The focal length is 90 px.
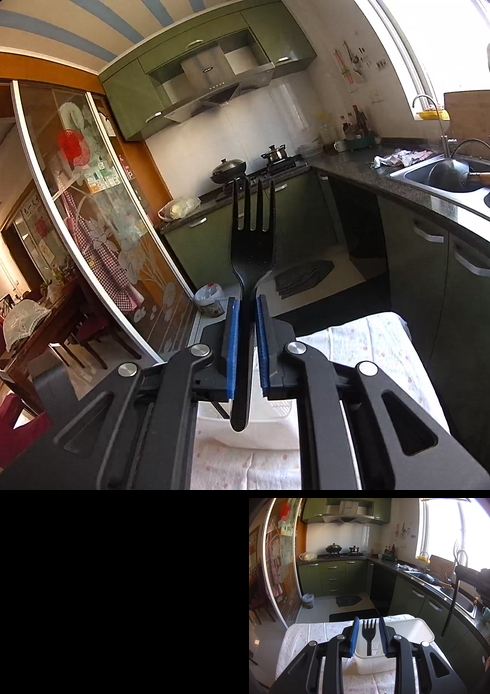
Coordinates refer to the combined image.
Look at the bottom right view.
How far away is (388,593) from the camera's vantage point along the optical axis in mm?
1097

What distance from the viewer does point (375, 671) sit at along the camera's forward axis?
6.80 inches

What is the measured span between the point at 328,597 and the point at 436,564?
6.322 feet

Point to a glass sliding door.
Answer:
[282, 566]

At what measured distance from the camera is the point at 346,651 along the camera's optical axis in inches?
2.46

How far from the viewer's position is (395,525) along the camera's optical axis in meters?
1.42

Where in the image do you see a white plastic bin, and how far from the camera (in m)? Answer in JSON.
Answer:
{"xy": [414, 630], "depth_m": 0.174}

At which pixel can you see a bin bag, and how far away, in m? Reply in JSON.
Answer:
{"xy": [308, 600], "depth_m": 1.368}

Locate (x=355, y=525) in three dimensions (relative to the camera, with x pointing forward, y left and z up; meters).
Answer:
(1.631, 0.296, 1.623)

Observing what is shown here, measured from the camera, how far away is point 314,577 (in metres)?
1.44

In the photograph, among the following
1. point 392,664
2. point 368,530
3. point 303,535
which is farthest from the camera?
point 368,530

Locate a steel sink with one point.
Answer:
(460,597)

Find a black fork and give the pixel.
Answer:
(369, 633)

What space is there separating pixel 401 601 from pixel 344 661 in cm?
78.7

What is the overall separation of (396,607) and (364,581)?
103.7 centimetres

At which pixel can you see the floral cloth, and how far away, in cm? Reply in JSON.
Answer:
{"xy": [309, 633], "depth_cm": 27.8}

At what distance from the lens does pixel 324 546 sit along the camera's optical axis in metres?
1.65

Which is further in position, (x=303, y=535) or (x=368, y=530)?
(x=368, y=530)

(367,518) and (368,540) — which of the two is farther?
(368,540)

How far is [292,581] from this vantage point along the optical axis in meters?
1.07

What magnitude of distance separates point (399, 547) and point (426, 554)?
1.825 feet

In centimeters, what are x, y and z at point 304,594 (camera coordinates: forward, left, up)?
(150.8, 125.6, 5.2)

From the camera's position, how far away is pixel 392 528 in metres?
1.52
